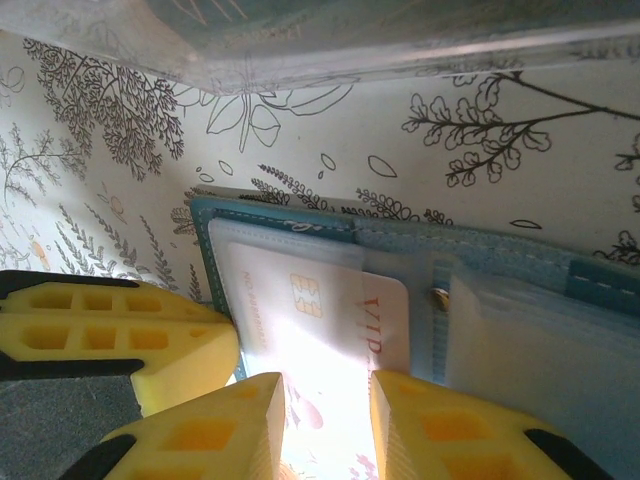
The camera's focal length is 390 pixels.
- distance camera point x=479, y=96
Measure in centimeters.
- 6.5 cm
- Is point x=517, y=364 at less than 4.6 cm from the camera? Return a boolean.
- false
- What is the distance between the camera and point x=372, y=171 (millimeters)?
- 82 mm
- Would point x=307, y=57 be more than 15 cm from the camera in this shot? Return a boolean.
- false
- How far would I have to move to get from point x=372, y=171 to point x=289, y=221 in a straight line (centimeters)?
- 2.6 cm
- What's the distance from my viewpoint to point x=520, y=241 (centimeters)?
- 7.0 cm
